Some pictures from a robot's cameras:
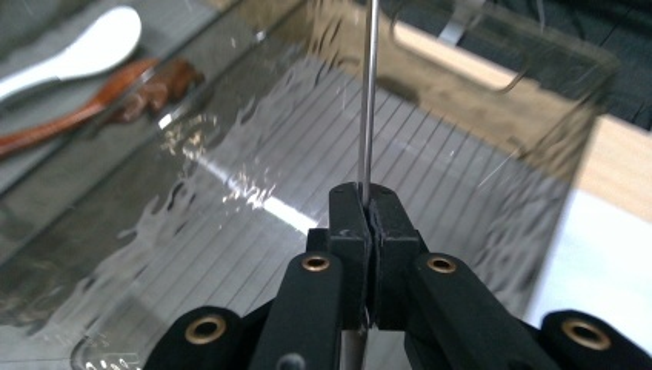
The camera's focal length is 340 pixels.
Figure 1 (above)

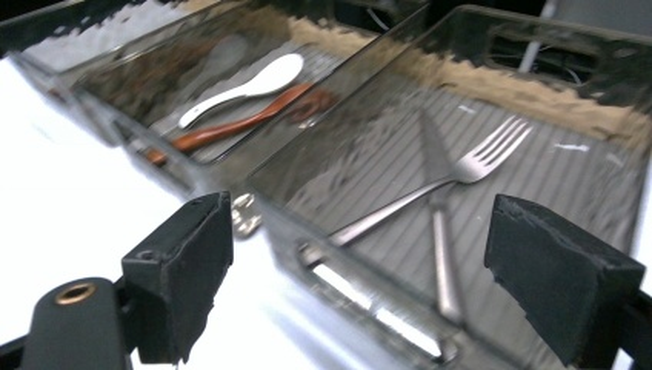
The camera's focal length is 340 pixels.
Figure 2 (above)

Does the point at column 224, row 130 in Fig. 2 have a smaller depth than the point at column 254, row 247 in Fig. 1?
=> No
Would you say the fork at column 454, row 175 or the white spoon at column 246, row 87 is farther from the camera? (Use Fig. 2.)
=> The white spoon
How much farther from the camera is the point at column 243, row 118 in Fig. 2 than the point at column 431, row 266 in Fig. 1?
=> 10.0 inches
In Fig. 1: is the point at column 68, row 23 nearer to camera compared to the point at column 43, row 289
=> No
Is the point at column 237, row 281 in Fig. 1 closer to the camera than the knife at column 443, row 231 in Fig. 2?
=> Yes
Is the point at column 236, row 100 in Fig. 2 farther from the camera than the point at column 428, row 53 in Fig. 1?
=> Yes
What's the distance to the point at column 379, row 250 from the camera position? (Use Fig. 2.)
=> 8.6 inches
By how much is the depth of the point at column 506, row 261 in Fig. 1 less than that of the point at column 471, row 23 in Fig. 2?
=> 5.7 inches
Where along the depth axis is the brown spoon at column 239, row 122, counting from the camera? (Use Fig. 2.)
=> 12.0 inches
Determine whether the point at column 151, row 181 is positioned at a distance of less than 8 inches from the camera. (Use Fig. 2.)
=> No
